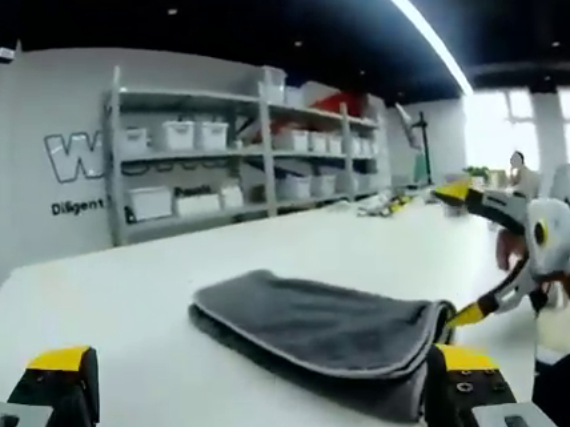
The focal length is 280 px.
depth to the surface at column 187, row 264 (feet): 2.3
shallower of the surface at column 61, row 212 and the surface at column 453, row 43: surface at column 61, row 212
greater camera distance (the surface at column 63, row 139, the surface at column 348, row 184): surface at column 348, row 184
